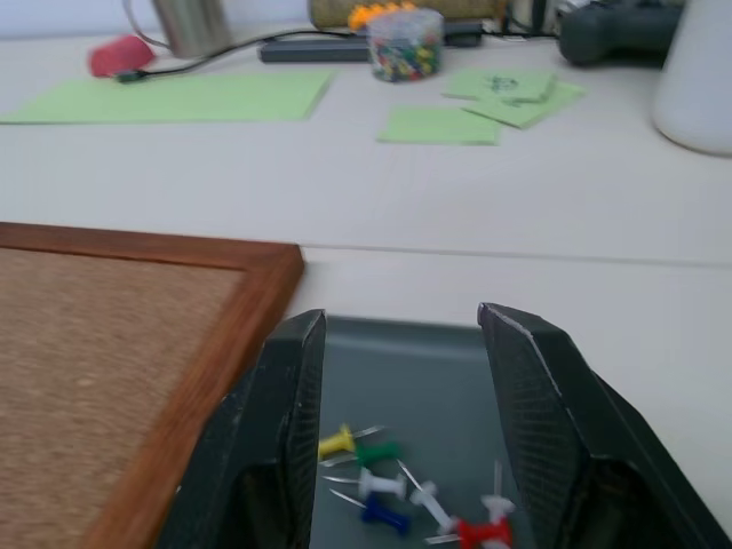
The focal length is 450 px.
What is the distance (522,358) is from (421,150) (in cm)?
23.3

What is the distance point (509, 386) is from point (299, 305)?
0.410 feet

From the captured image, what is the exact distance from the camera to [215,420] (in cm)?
6.6

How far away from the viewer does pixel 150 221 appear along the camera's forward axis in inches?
10.06

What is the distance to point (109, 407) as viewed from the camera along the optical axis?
0.154m

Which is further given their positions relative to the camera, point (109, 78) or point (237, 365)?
point (109, 78)

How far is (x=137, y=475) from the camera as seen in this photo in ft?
0.440

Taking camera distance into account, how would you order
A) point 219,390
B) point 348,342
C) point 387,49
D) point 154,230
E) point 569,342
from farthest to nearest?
1. point 387,49
2. point 154,230
3. point 348,342
4. point 219,390
5. point 569,342

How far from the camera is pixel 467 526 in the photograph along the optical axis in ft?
0.411

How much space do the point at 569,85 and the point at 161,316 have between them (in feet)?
1.083

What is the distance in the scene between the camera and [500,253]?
0.696ft

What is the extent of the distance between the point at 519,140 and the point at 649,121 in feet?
0.286

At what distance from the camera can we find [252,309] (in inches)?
6.98

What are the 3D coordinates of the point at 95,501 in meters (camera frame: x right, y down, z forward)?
(-0.078, 0.066, 0.132)

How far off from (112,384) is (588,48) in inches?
15.21

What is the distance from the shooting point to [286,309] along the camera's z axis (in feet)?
0.642

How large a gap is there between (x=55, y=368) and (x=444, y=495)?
14.9 cm

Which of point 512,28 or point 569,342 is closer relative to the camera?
point 569,342

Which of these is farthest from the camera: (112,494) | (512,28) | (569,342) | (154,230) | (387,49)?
(512,28)

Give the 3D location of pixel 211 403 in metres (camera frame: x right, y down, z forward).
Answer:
(-0.050, 0.042, 0.149)

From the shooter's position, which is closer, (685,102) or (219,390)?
(219,390)

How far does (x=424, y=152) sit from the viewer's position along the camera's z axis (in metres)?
0.287

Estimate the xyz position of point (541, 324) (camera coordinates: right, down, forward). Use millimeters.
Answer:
(33, 8, 81)
